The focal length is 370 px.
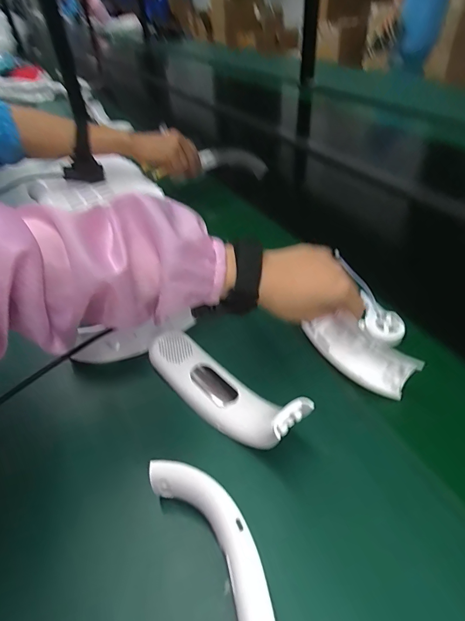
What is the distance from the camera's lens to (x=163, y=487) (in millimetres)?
292

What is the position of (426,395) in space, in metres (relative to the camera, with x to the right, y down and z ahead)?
(0.363, 0.158, 0.700)

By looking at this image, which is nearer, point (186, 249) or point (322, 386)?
point (186, 249)

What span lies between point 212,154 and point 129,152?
0.16 meters

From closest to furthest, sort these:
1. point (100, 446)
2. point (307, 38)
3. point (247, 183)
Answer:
point (100, 446) < point (247, 183) < point (307, 38)

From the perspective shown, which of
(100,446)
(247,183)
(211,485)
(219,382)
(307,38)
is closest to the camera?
(211,485)

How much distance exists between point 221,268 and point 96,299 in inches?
4.14

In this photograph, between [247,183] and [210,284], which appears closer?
[210,284]

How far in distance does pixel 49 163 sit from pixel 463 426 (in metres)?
0.88

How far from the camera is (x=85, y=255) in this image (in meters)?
0.28

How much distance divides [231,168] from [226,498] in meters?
0.67

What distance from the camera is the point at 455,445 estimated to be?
66.4cm

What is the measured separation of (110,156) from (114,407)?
1.573 feet

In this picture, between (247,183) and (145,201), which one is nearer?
(145,201)

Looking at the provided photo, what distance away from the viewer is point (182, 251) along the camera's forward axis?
293mm

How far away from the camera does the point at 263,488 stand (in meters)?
0.42

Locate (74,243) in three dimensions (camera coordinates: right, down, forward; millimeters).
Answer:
(-121, -51, 286)

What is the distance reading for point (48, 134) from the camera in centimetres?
75.3

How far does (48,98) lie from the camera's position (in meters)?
1.71

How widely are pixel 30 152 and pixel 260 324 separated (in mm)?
538

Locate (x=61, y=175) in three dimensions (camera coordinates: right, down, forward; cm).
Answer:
(-31.8, -25.1, 69.3)

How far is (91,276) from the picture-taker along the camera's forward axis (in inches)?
11.01

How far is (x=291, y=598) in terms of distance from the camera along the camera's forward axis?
376 millimetres
